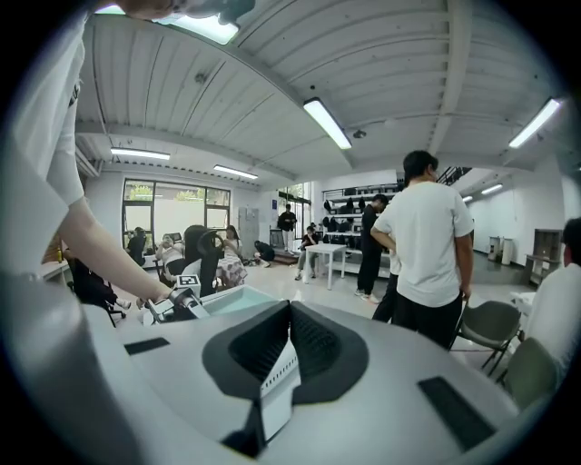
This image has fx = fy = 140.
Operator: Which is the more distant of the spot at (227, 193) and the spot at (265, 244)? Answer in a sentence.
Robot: Comparing how far the spot at (227, 193) and the spot at (265, 244) are from the camera, the farther is the spot at (227, 193).
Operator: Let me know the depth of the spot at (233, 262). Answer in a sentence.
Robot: Looking through the camera, the spot at (233, 262) is about 1.55 m away.
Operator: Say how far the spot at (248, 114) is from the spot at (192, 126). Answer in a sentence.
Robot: The estimated distance from the spot at (192, 126) to the spot at (248, 114) is 1.01 m.
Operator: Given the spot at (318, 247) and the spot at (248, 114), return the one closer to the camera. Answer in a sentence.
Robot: Of the spot at (318, 247) and the spot at (248, 114), the lower depth value goes to the spot at (248, 114).
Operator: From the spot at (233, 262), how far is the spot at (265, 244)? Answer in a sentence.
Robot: The distance of the spot at (233, 262) from the spot at (265, 244) is about 2.33 m.
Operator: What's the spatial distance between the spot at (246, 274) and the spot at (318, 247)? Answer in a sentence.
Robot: The spot at (318, 247) lies at a distance from the spot at (246, 274) of about 1.44 m.
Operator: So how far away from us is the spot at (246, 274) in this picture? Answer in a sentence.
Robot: Relative to the camera, the spot at (246, 274) sits at a depth of 1.69 m.
